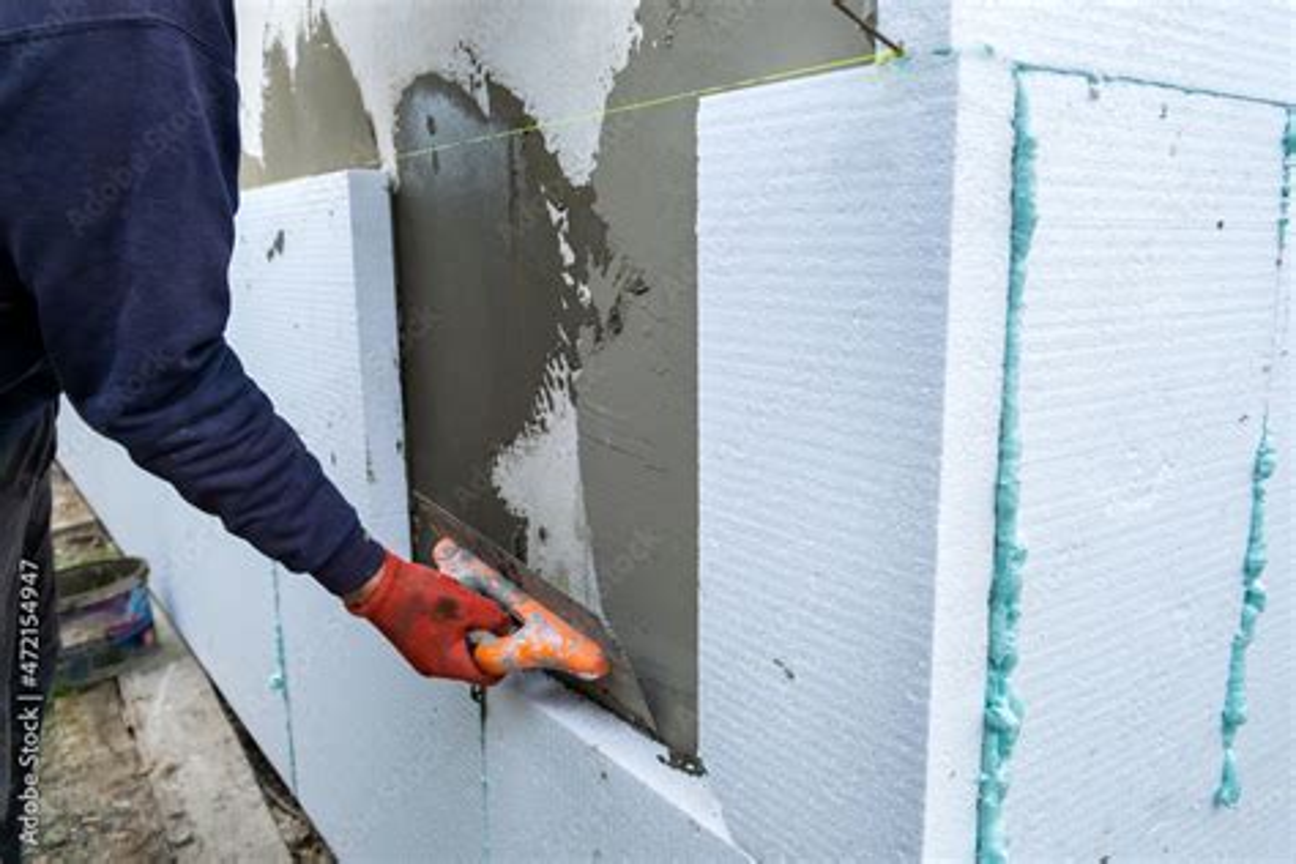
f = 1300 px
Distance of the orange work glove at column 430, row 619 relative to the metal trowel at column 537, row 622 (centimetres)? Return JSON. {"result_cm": 8.4}
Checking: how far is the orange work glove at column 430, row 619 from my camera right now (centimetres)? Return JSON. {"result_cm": 100.6}
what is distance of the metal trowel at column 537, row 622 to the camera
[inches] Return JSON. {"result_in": 40.6}
